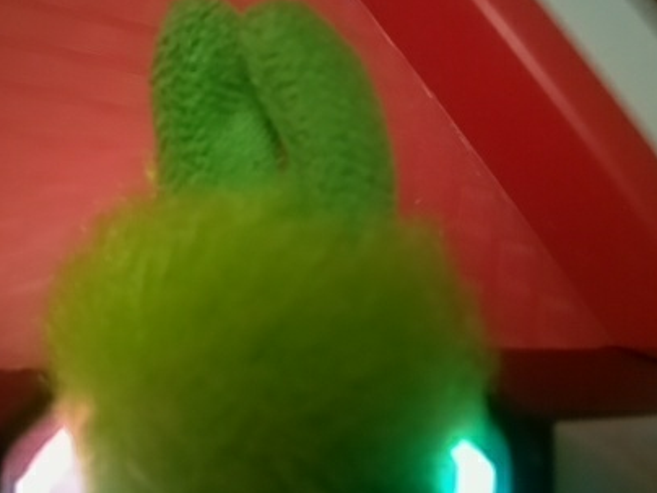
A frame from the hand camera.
Prompt: Ranking pixel (x=641, y=239) and pixel (x=615, y=26) by distance from the camera, which comes out farther?
Response: pixel (x=615, y=26)

Prompt: If I'm looking through this camera, how far away is pixel (x=522, y=161)?
Response: 107 millimeters

Prompt: What's the depth of pixel (x=566, y=69) in this frame?
Response: 98 millimeters

Prompt: Determine whether pixel (x=44, y=213) is located at a distance greater than 50 millimeters from the camera. Return a boolean.
Response: true

Prompt: Relative to the camera, is pixel (x=130, y=57) nearer than pixel (x=612, y=61)? Return a boolean.
Response: true

Prompt: How far is pixel (x=130, y=57) located from pixel (x=566, y=69)?
Response: 81 millimeters

